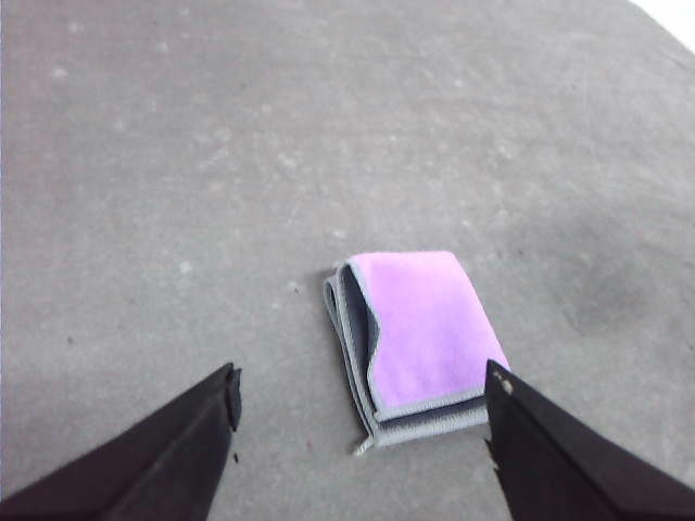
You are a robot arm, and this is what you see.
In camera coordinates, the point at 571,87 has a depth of 68.9 cm.
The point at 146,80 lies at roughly 46.3 cm from the camera.
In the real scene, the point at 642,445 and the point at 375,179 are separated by 30.8 cm, point to point.
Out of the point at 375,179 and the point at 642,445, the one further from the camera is the point at 375,179.
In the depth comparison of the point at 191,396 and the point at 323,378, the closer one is the point at 191,396.
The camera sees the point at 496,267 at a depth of 43.9 cm.
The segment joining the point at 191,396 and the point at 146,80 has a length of 44.1 cm.
